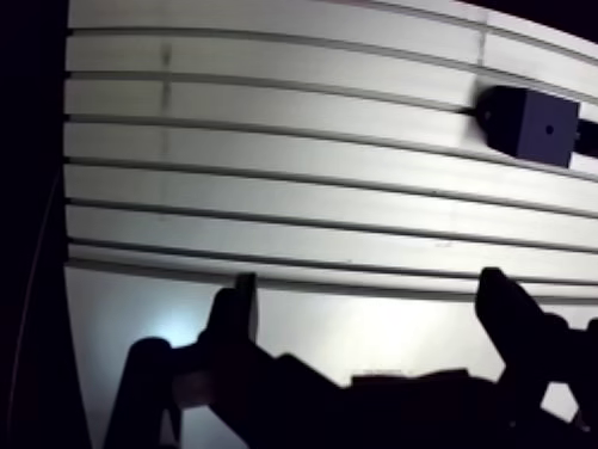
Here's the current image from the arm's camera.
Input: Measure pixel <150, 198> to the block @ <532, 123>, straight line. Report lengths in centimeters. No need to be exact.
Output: approx. 42 cm
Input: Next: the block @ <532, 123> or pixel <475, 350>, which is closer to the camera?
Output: the block @ <532, 123>
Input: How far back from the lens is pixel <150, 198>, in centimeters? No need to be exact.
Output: approx. 50 cm
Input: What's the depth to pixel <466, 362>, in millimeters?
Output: approx. 586 mm
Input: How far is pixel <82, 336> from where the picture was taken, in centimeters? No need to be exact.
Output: approx. 54 cm
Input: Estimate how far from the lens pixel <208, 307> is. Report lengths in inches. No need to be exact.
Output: approx. 21 in
